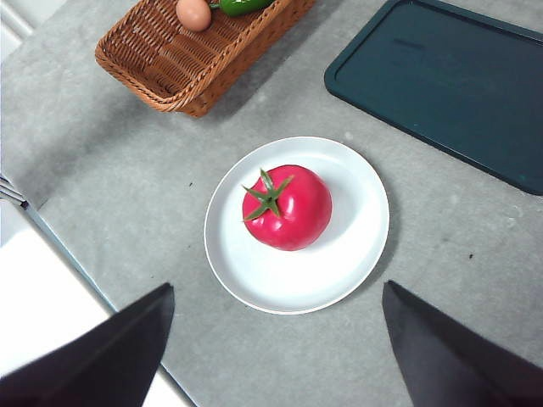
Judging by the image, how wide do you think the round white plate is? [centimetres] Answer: 18 cm
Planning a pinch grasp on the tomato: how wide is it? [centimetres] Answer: 7 cm
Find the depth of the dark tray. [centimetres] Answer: 41 cm
